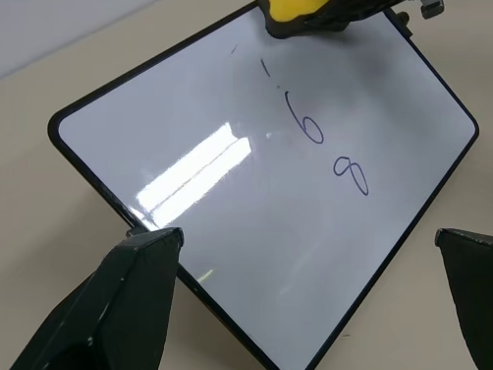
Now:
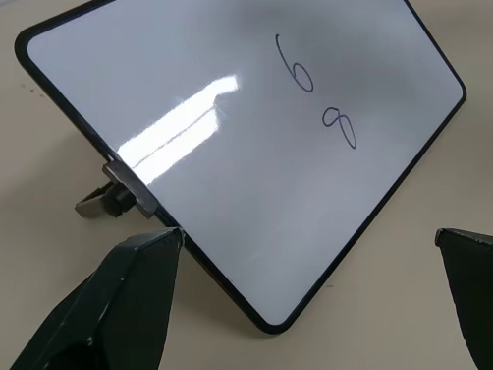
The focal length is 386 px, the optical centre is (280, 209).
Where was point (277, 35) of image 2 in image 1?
[286, 92]
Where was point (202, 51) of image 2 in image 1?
[216, 115]
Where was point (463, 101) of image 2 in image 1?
[475, 138]
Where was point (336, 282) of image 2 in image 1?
[353, 330]
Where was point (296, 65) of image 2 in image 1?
[305, 119]
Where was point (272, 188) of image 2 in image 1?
[286, 241]
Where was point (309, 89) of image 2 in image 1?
[319, 140]
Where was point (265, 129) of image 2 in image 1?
[278, 184]
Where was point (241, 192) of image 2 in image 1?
[256, 247]
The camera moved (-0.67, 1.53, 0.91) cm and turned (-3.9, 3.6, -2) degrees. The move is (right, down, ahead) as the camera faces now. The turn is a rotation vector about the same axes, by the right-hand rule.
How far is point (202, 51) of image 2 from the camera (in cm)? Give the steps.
In image 1: (216, 115)
Lens distortion: small
With the camera's turn undone = (216, 115) rotated by (3.9, -3.6, 2) degrees = (193, 83)
Parallax in y = 83 − 51 = 32 px
Pixels from centre = 83 − 209 = -126 px
Depth = (focal length × move down − pixels from centre × move ahead) / parallax = (386 × 1.53 − (-126) × 0.91) / 32 = (590.58 − (-114.66)) / 32 = 705.24 / 32 = 22.0 cm
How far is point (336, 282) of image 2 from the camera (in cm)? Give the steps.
In image 1: (353, 330)
Lens distortion: small
With the camera's turn undone = (353, 330) rotated by (3.9, -3.6, 2) degrees = (323, 303)
Parallax in y = 303 − 282 = 21 px
Pixels from centre = 303 − 209 = 94 px
Depth = (focal length × move down − pixels from centre × move ahead) / parallax = (386 × 1.53 − 94 × 0.91) / 21 = (590.58 − 85.54) / 21 = 505.04 / 21 = 24.0 cm
